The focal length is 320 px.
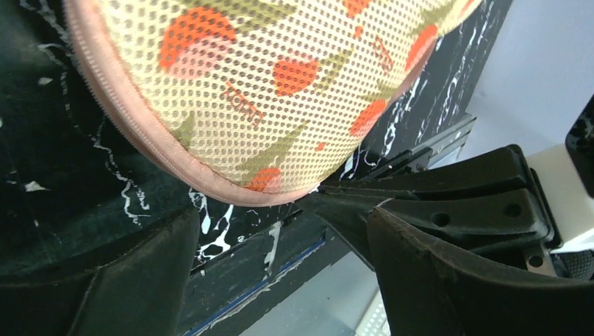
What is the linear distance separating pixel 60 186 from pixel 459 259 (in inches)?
5.92

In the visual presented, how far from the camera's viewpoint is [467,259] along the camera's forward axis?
3.30 inches

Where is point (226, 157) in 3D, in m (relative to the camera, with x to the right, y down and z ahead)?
(-0.027, -0.004, 0.121)

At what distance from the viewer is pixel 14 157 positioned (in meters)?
0.113

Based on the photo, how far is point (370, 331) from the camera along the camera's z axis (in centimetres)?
76.1

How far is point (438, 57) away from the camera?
0.364 metres

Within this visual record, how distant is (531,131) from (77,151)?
0.652m

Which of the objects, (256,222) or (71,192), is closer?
(71,192)

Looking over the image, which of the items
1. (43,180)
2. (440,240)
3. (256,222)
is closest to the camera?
(440,240)

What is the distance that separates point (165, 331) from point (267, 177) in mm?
72

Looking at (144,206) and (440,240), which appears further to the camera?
(144,206)

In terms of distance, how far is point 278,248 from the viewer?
293mm

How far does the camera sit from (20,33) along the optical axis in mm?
100

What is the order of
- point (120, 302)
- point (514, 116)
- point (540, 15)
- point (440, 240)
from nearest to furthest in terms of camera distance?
point (120, 302), point (440, 240), point (540, 15), point (514, 116)

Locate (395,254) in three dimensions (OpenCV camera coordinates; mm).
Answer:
(33, 29, 108)

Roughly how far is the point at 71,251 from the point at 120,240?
7.4cm

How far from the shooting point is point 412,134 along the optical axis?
0.416 meters

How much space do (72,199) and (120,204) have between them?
22 millimetres

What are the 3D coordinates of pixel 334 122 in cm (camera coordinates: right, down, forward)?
(1.9, -2.2, 15.9)

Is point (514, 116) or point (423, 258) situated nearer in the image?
point (423, 258)

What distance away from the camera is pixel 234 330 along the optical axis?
29.9 cm

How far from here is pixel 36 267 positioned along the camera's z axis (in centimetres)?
13.6

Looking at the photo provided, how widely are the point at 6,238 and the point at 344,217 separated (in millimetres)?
163
